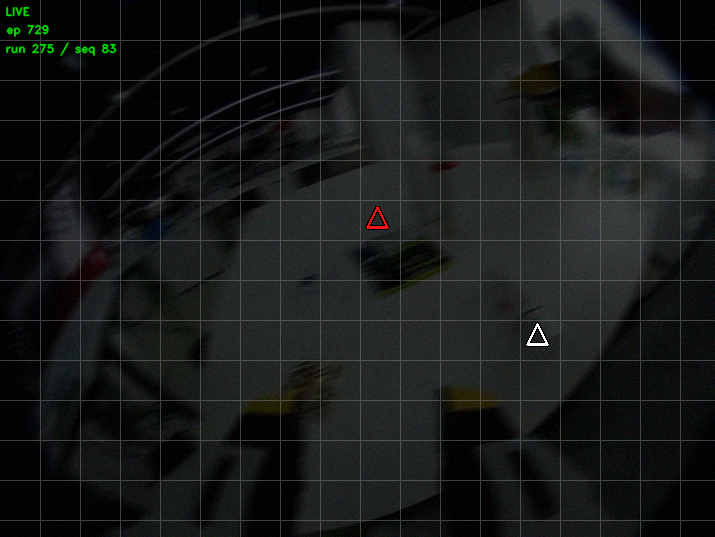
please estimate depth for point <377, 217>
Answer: Approximately 51.7 centimeters.
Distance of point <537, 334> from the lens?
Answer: It's about 18.3 centimeters away.
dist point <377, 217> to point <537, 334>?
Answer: The distance is about 41.2 centimeters.
